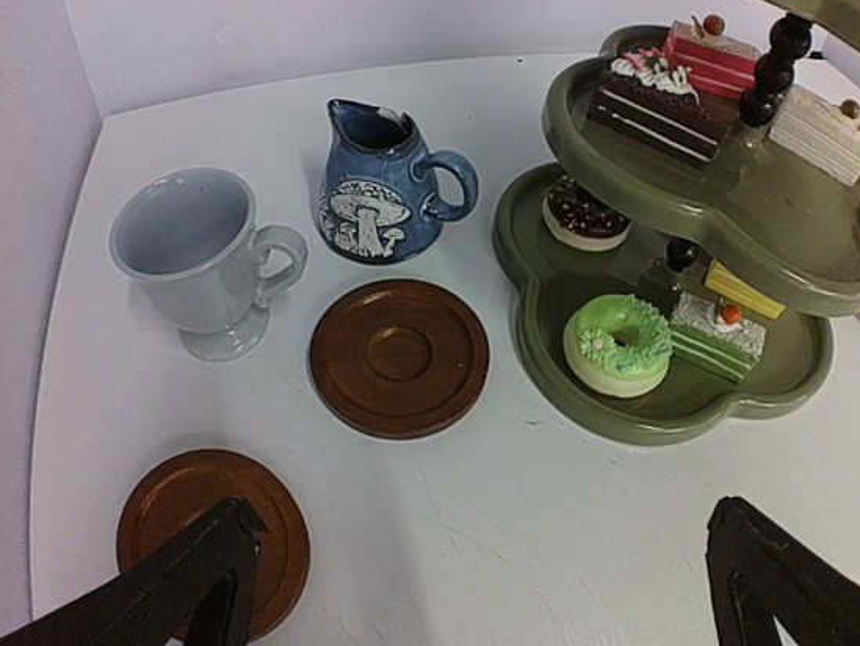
In the camera's image, would moving the pink cake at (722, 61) straight to the left head it toward the white mug?
Yes.
Suppose the image is mirrored across its horizontal midline. Is the green doughnut then left or right of centre?
Right.
Making a two-panel strip of the white mug and the green doughnut arranged as they are in the photo, which panel goes on the right, the white mug or the green doughnut?
The green doughnut.
To push the pink cake away from the gripper, which side of it should your hand go on, right or left, as seen from the camera?
Left.
Using the usual image convention with the origin at the top-left corner, which has a smaller row index: the green doughnut or the pink cake?
The pink cake.
